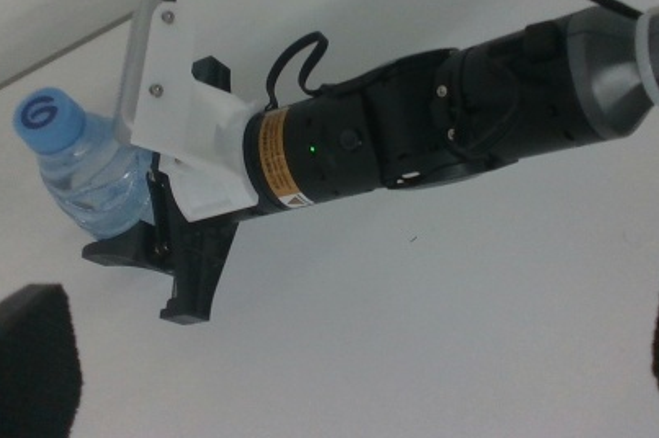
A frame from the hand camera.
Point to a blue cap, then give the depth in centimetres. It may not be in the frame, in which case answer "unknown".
49,120, 38 cm
